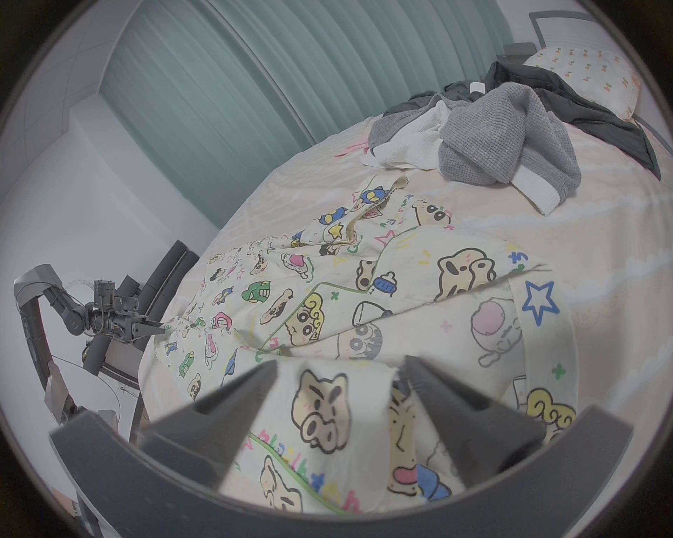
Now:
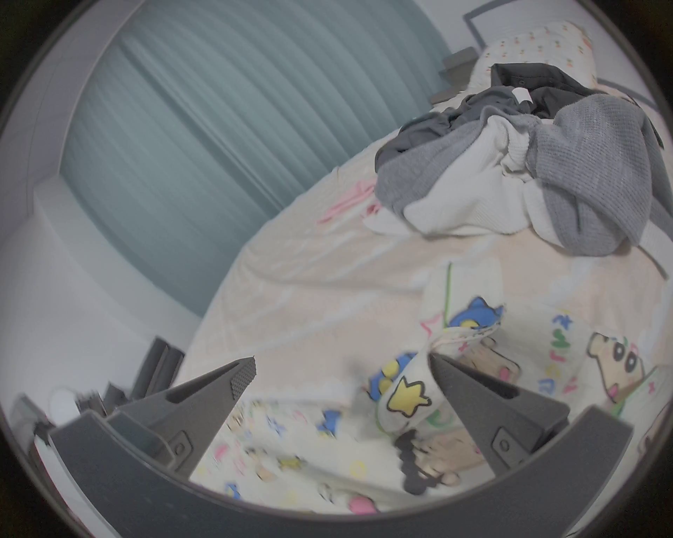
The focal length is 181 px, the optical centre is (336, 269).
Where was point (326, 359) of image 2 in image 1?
[308, 218]
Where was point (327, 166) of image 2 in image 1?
[364, 115]
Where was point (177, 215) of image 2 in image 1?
[216, 134]
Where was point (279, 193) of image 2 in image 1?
[315, 131]
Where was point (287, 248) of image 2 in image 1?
[308, 171]
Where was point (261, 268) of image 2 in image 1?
[285, 183]
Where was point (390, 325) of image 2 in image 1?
[343, 201]
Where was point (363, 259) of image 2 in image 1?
[348, 177]
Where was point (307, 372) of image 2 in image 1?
[296, 225]
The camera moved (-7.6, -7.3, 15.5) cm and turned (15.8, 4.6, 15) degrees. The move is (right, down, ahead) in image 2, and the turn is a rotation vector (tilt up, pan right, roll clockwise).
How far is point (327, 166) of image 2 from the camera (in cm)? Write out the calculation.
Match in image 1: (364, 115)
Lens distortion: too large to triangulate
Estimated depth ≈ 109.4 cm
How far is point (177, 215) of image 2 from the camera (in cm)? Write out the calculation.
Match in image 1: (216, 134)
Lens distortion: too large to triangulate
Estimated depth ≈ 114.8 cm
